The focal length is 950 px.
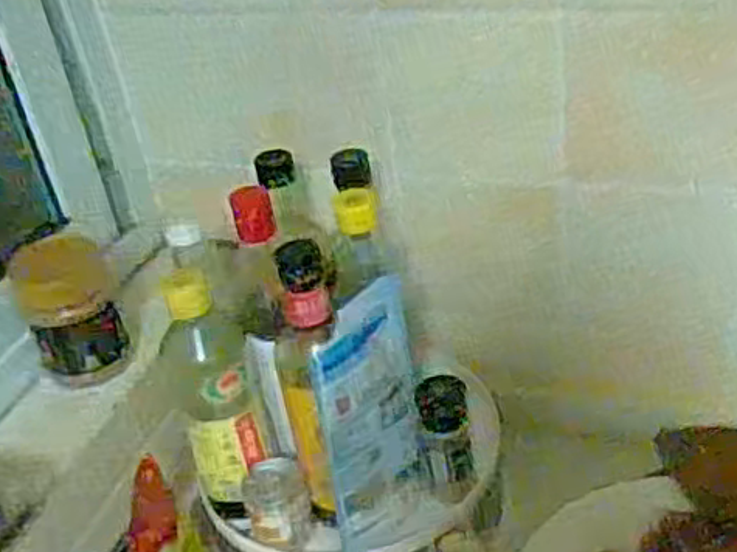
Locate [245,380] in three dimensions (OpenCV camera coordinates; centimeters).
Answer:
(-9.2, 7.9, 72.9)

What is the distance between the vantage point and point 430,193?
0.84 metres

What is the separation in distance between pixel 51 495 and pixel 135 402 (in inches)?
3.91

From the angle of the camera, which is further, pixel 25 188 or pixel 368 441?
pixel 25 188

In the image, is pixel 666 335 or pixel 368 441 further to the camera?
pixel 666 335

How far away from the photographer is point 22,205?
805 mm

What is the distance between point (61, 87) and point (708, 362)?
0.62 metres

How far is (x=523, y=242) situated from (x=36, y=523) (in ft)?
1.47

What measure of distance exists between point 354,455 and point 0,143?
379mm

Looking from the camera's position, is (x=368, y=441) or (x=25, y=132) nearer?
(x=368, y=441)

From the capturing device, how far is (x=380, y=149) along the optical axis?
2.752 feet

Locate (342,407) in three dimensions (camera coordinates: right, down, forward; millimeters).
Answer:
(-18, 93, 680)

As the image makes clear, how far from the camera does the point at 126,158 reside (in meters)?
0.90

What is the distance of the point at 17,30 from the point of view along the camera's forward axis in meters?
0.79

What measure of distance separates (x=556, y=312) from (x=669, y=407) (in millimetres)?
140

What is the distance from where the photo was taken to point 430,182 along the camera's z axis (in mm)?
841

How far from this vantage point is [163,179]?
925mm

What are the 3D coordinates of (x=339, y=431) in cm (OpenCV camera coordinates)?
(-2.0, 11.1, 68.1)

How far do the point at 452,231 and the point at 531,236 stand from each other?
0.232ft

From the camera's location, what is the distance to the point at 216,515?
2.507 feet

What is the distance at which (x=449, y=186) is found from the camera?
0.84 meters
